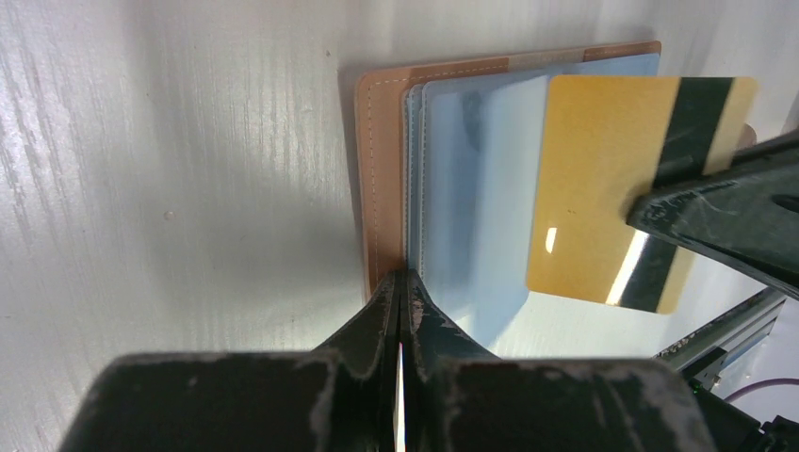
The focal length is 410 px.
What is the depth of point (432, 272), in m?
0.151
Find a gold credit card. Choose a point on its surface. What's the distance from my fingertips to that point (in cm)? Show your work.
Where the fingertips would meet: pixel (401, 278), depth: about 14.9 cm
Gold credit card: pixel (642, 132), depth: about 12.5 cm
Ahead = object depth - fingertip depth = 12.5 - 14.9 = -2.4 cm
Right of the fingertips: about 7.5 cm
Down from the fingertips: about -4.8 cm
Total distance = sqrt(ahead^2 + right^2 + down^2) = sqrt((-2.4)^2 + 7.5^2 + (-4.8)^2) = 9.2 cm
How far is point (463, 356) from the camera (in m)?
0.074
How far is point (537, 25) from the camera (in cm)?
14.5
